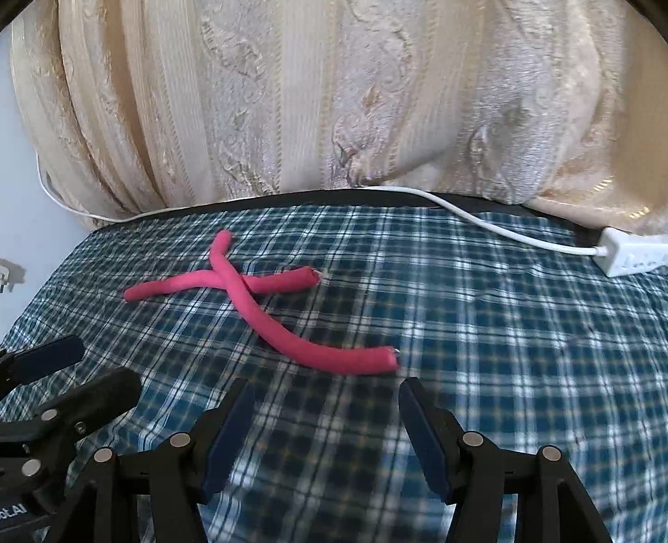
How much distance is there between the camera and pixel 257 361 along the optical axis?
0.18 metres

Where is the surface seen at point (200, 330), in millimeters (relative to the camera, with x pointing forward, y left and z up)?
(214, 110, -46)

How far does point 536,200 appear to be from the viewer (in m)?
0.26

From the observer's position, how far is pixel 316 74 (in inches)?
10.56

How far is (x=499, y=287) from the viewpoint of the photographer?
20.6 centimetres

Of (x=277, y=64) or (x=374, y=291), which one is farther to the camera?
(x=277, y=64)

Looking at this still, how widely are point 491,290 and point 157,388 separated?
271 millimetres

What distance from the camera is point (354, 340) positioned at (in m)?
0.19

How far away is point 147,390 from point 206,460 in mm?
158

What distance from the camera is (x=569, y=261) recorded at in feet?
0.72

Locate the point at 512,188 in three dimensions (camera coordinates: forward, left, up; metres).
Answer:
(0.258, -0.192, 0.097)

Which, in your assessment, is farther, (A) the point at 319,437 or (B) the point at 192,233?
(B) the point at 192,233

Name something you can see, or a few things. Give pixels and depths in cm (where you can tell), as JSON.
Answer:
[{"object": "plaid cloth", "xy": [489, 353], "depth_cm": 16.2}, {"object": "white power strip", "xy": [638, 258]}]

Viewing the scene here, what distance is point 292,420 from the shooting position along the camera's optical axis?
14.7 centimetres

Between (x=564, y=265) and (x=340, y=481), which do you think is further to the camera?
(x=564, y=265)

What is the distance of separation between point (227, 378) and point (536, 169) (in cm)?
33.3

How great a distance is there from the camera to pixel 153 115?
32.2 cm

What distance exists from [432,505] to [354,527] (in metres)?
0.04
